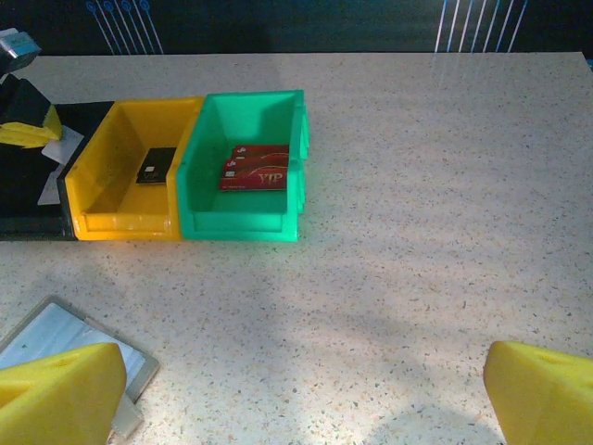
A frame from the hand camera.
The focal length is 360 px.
How far apart, point to point, are the spot at 573,362 and the card holder at pixel 56,337?
Roughly 39.8 centimeters.
For this image, determine the depth of the card holder at pixel 56,337.
Roughly 34.0 centimeters.
Is it the spot at 404,17 or the spot at 359,300 that's farther from the camera?
The spot at 404,17.
Checking: how far is the spot at 348,204 from my camera right now?
Roughly 41.4 centimeters.
